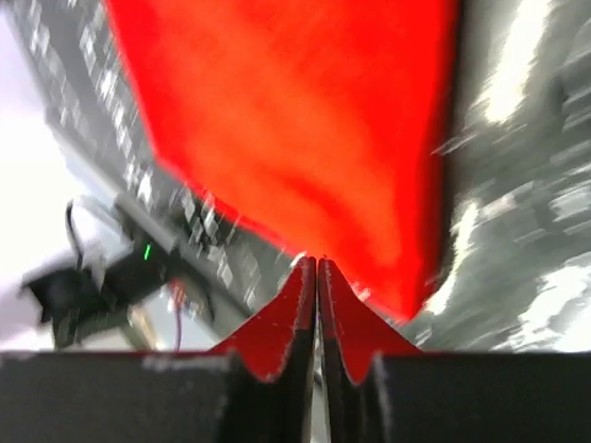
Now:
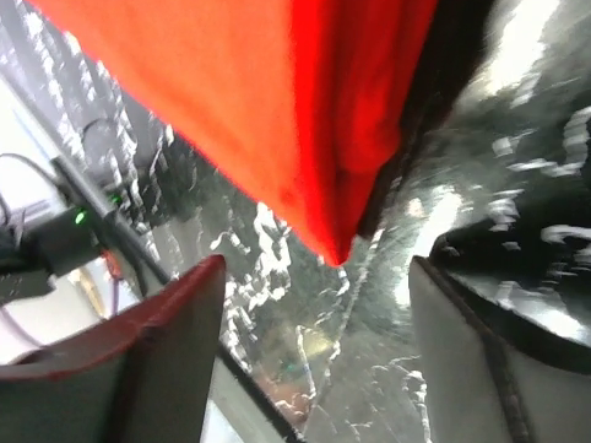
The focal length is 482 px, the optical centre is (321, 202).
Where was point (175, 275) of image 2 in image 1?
[248, 295]
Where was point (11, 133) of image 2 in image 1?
[65, 178]
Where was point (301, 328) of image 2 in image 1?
hidden
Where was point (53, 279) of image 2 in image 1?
[127, 309]
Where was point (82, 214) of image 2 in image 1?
[148, 249]
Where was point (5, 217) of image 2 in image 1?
[79, 259]
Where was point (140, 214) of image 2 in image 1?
[213, 243]
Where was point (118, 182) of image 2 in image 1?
[189, 215]
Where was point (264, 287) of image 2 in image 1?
hidden
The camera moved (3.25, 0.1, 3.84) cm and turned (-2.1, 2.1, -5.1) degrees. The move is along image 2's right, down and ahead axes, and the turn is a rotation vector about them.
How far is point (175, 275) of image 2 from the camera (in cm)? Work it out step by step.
In image 1: (248, 295)
Lens distortion: small
With the camera's turn undone = (248, 295) rotated by (2.1, -2.1, 5.1) degrees = (223, 270)
Parallax in x = 223 − 175 = 48 px
Pixels from centre = 223 − 321 = -98 px
Depth = (focal length × move right − pixels from centre × move ahead) / parallax = (482 × 3.25 − (-98) × 3.84) / 48 = (1566.5 − (-376.32)) / 48 = 1942.82 / 48 = 40.5 cm
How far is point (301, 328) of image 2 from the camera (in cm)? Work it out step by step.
In image 1: hidden, so can't triangulate
Estimated depth ≈ 25.2 cm
